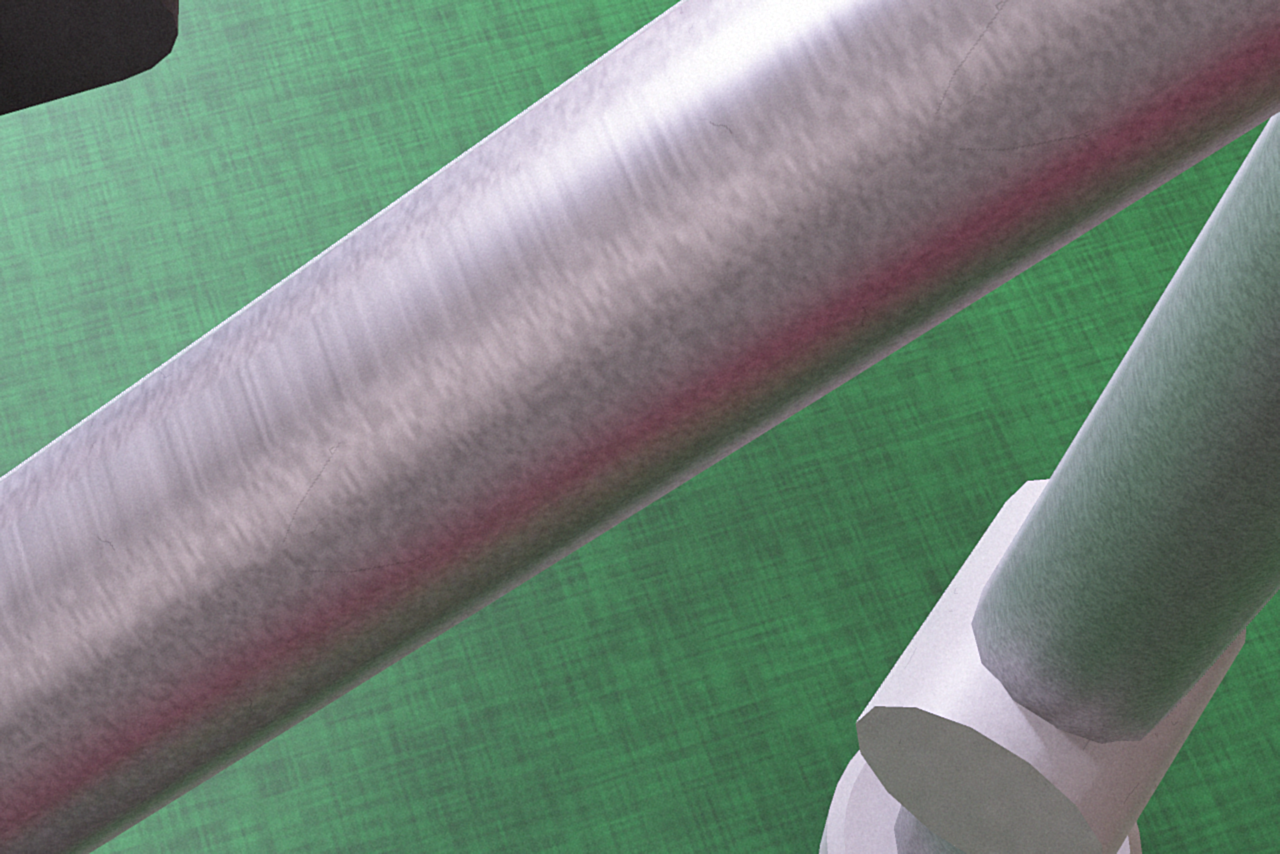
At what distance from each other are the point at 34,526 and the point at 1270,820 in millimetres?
469

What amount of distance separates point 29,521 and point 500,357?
0.222 ft

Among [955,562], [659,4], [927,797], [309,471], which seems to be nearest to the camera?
[309,471]

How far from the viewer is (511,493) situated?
29.6 cm

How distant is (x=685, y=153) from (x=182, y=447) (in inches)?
2.85

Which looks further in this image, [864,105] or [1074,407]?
[1074,407]

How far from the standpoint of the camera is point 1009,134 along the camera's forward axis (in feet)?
0.889

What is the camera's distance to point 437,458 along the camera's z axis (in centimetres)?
29.4

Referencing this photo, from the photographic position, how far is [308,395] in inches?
11.73

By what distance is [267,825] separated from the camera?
0.693 metres

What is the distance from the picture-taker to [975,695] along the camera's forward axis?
0.541 meters

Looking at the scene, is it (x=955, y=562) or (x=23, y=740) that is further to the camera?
(x=955, y=562)

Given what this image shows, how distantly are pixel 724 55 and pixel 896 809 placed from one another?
41.2 centimetres

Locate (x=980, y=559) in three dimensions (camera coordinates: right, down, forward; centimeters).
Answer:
(7.6, 2.9, 57.2)

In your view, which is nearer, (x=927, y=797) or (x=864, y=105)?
(x=864, y=105)

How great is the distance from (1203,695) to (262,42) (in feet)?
1.309

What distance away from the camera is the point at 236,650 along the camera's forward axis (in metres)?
0.309

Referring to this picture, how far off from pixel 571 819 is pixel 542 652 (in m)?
0.050

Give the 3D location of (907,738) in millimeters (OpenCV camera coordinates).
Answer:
(58, 68, 558)

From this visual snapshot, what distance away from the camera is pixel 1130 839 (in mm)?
663

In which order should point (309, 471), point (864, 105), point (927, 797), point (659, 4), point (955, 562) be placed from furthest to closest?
point (659, 4) → point (955, 562) → point (927, 797) → point (309, 471) → point (864, 105)

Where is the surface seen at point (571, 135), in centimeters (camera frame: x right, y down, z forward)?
(-0.8, -3.3, 28.8)

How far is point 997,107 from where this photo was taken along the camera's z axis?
0.270 meters
